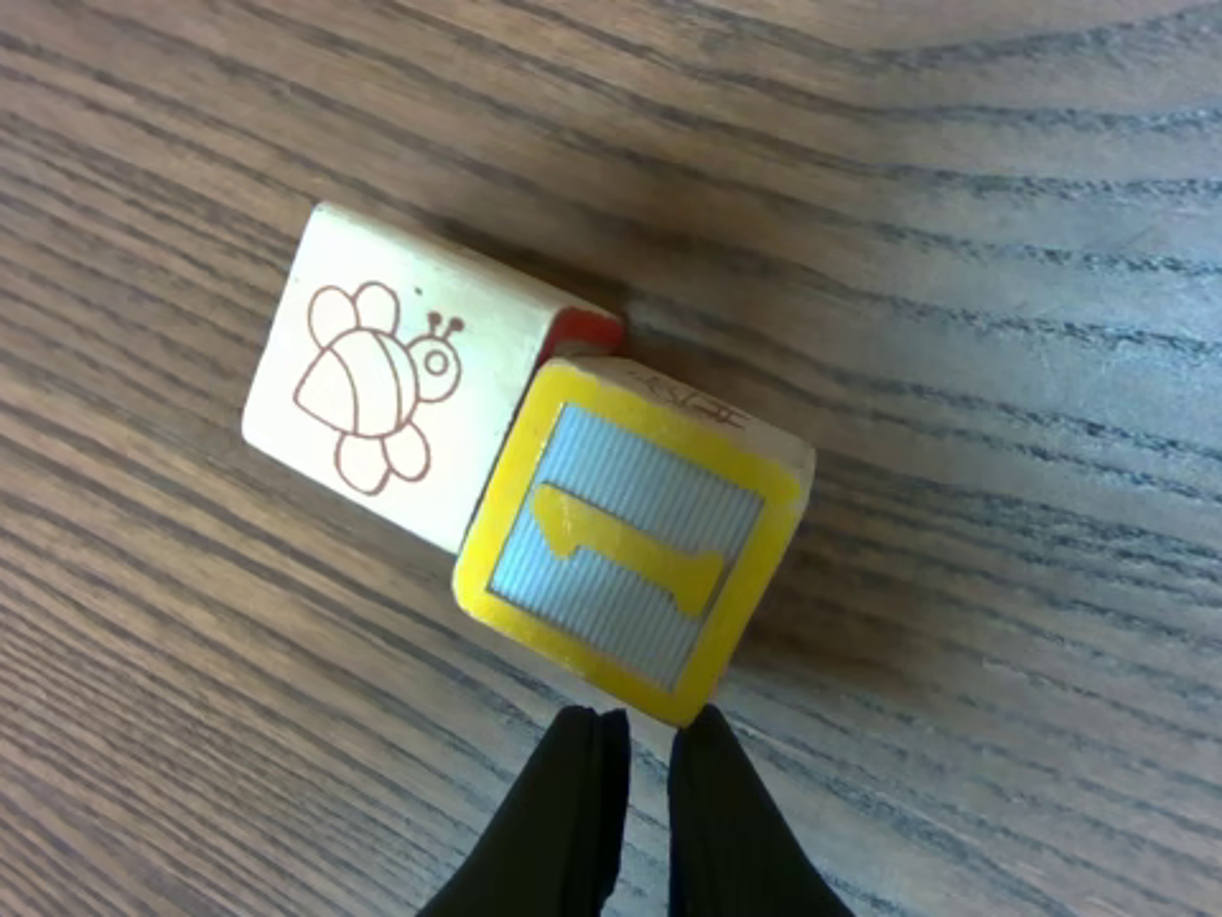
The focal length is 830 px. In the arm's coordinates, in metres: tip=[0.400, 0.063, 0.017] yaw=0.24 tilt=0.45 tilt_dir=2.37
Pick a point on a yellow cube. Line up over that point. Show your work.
Yellow cube: pixel (630, 541)
Spot straight below the gripper: (652, 686)
Offset right in the picture ≈ 0.004 m
Offset up in the picture ≈ 0.027 m
Picture right, in the arm's axes = (cos(yaw), sin(yaw)) = (cos(0.24), sin(0.24)) = (0.971, 0.238)
Picture up, in the arm's axes = (-sin(yaw), cos(yaw)) = (-0.238, 0.971)
Move = offset right × picture right + offset up × picture up = 0.004 × (0.971, 0.238) + 0.027 × (-0.238, 0.971) = (-0.003, 0.027) m
Goal = tip + move = (0.400, 0.063) + (-0.003, 0.027) = (0.397, 0.090) m
Distance to move = √((-0.003)² + 0.027²) = 0.027 m
Lined up to begin with (within 0.02 m)? 0.027 ≥ 0.02, so no
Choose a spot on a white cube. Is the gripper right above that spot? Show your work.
White cube: pixel (367, 383)
Spot straight below the gripper: (652, 686)
Offset right in the picture ≈ -0.025 m
Offset up in the picture ≈ 0.041 m
Picture right, in the arm's axes = (cos(yaw), sin(yaw)) = (cos(0.24), sin(0.24)) = (0.971, 0.238)
Picture up, in the arm's axes = (-sin(yaw), cos(yaw)) = (-0.238, 0.971)
Move = offset right × picture right + offset up × picture up = -0.025 × (0.971, 0.238) + 0.041 × (-0.238, 0.971) = (-0.034, 0.034) m
Goal = tip + move = (0.400, 0.063) + (-0.034, 0.034) = (0.366, 0.097) m
Distance to move = √((-0.034)² + 0.034²) = 0.048 m
Lined up (within 0.02 m)? 0.048 ≥ 0.02, so no
